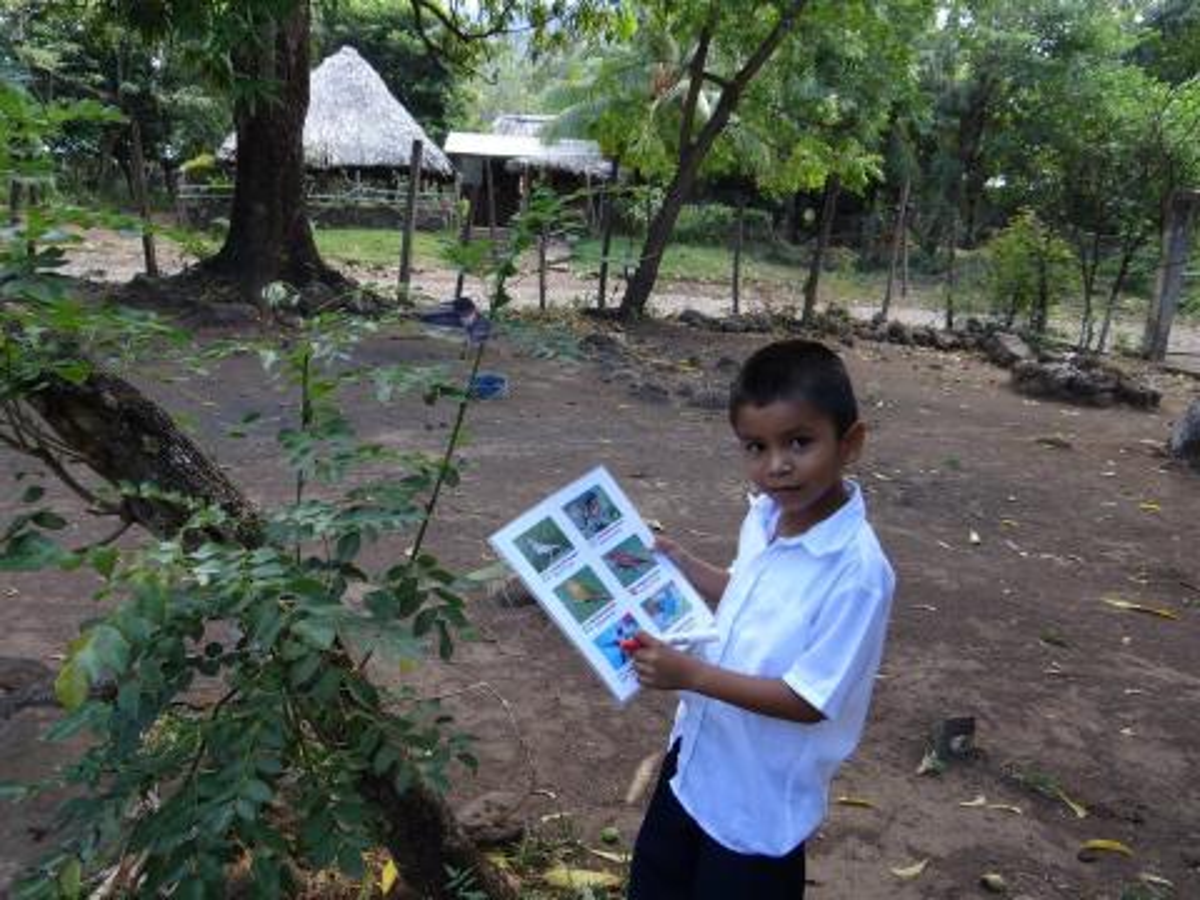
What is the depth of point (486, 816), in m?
2.805
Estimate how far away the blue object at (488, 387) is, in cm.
803.1
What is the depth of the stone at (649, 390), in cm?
882.0
